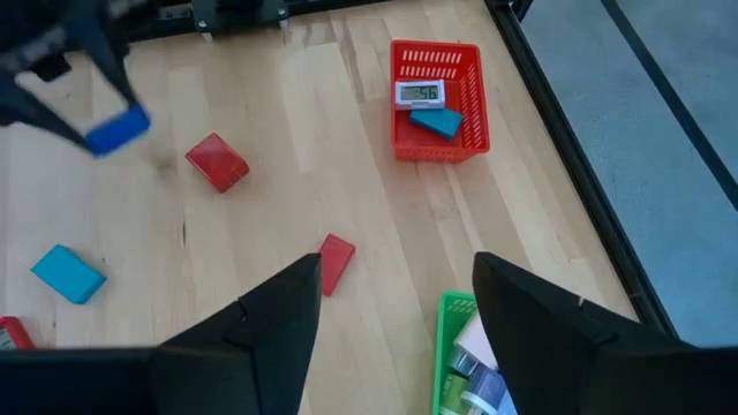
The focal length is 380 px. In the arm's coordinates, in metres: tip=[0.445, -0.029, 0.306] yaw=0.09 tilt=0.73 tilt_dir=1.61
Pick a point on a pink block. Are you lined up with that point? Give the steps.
Pink block: at (217, 159)
Spot straight below the gripper: (364, 326)
Error right in the image: about -0.173 m
Error up in the image: about 0.180 m
Image right, in the arm's axes = (cos(yaw), sin(yaw)) = (cos(0.09), sin(0.09)) = (0.996, 0.090)
Image up, in the arm's axes = (-sin(yaw), cos(yaw)) = (-0.090, 0.996)
Move = error right * image right + error up * image up = -0.173 * (0.996, 0.090) + 0.180 * (-0.090, 0.996) = (-0.189, 0.164) m
Target = tip + move = (0.445, -0.029) + (-0.189, 0.164) = (0.256, 0.135) m
Distance to move = sqrt((-0.189)^2 + 0.164^2) = 0.250 m
Lined up (within 0.02 m)? 0.250 >= 0.02, so no
